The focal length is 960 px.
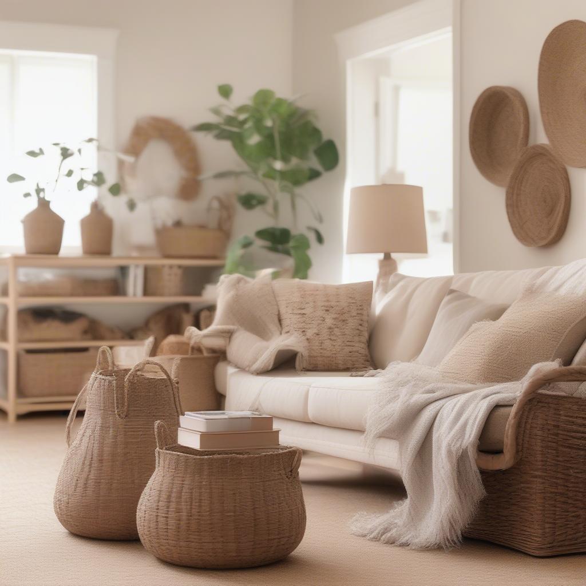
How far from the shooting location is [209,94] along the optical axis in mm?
6508

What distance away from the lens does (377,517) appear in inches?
120

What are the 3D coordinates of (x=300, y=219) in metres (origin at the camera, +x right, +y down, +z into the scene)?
(0.05, -0.50, 6.49)

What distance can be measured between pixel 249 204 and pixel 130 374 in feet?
12.0

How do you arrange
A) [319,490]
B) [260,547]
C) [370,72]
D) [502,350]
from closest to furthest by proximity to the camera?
[260,547]
[502,350]
[319,490]
[370,72]

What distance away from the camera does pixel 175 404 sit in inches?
113

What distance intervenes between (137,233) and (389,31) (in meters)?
2.09

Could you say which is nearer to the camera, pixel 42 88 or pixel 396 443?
pixel 396 443

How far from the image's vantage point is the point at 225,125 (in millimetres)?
6215

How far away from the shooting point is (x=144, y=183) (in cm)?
633

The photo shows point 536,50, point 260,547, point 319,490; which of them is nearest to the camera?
point 260,547

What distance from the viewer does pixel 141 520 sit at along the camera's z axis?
2.56m

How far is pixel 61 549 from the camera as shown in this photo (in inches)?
108

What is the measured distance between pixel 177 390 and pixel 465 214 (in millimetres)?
2384

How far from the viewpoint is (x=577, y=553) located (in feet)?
8.93

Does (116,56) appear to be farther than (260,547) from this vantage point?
Yes

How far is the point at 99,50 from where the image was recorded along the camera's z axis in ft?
20.3

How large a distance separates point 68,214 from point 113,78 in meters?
0.93

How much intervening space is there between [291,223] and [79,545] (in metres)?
4.01

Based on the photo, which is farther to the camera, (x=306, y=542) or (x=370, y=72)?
(x=370, y=72)

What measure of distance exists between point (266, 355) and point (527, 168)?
149cm

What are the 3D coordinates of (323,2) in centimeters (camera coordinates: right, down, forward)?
(20, -190, 631)

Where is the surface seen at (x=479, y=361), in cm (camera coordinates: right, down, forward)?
(58, 21, 300)
